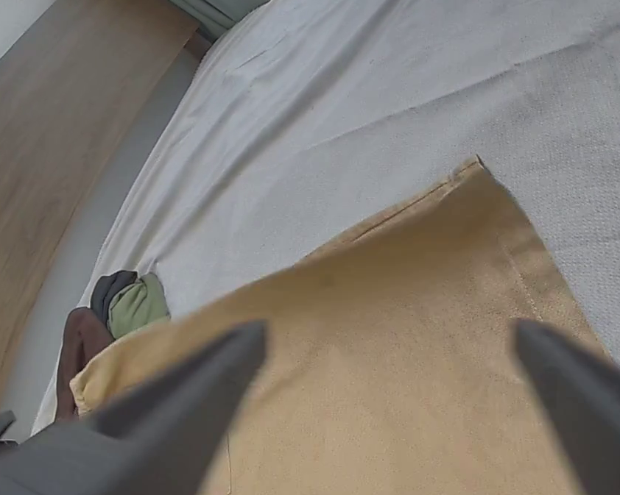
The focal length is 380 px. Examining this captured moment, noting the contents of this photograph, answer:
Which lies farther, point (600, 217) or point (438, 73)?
point (438, 73)

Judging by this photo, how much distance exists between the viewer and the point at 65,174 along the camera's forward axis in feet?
2.966

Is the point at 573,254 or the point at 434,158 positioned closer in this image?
the point at 573,254

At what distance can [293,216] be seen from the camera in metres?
0.383

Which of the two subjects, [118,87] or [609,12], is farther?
[118,87]

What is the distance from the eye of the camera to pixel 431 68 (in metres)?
0.310

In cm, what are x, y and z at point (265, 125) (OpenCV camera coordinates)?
(-6.6, -16.7, 52.1)

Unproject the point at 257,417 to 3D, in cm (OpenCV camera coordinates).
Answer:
(-4.2, 13.0, 29.7)

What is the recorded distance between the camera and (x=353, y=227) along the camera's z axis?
1.003 feet

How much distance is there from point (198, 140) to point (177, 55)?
567 mm

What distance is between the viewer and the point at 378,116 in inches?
13.49

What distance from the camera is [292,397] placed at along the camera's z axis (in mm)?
284

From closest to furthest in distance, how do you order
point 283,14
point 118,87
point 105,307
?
point 105,307, point 283,14, point 118,87

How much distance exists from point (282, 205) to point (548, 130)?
27.3 centimetres

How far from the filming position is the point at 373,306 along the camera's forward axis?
0.258 m

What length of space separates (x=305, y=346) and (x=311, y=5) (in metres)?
0.666

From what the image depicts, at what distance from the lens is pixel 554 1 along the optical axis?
0.224 meters

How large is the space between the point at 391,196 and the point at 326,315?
0.335 ft

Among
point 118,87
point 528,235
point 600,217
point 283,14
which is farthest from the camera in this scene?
point 118,87

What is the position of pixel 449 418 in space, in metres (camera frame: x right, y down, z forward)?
(0.070, 0.095, 0.198)

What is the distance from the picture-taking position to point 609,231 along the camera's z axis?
16.0cm

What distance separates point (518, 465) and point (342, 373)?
126mm

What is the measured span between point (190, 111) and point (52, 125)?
0.372m
